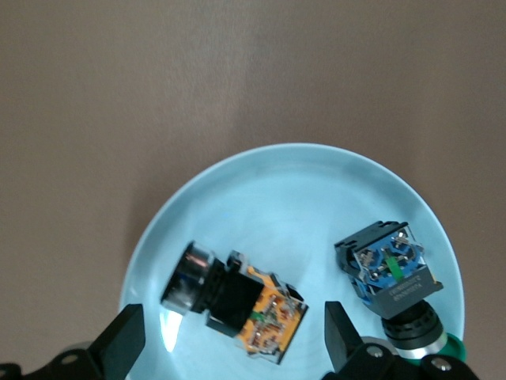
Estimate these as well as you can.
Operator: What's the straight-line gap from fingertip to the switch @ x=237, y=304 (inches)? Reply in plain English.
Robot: About 0.6 inches from the switch @ x=237, y=304.
